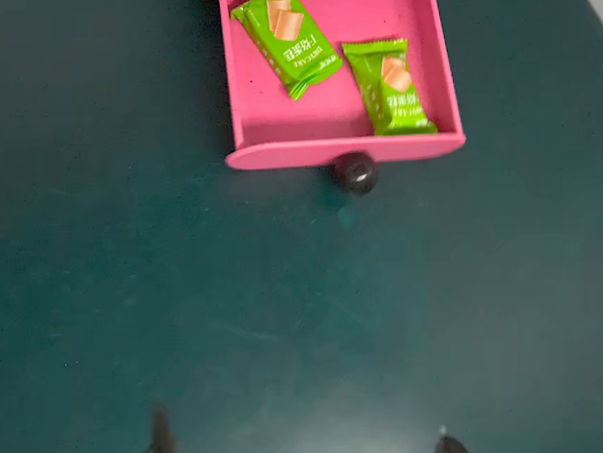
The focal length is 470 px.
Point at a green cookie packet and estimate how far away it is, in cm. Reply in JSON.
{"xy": [291, 41], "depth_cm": 32.7}
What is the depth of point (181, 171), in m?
0.307
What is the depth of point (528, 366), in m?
0.353
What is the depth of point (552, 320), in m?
0.371
